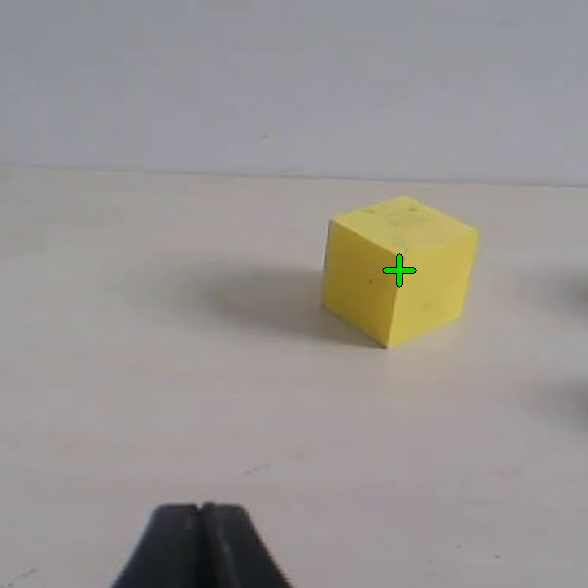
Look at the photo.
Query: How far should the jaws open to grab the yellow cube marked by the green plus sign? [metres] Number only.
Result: 0.085
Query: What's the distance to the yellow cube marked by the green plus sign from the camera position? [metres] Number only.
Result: 0.428
